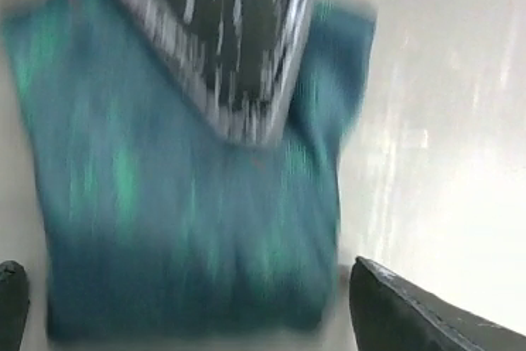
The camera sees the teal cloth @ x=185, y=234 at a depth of four inches.
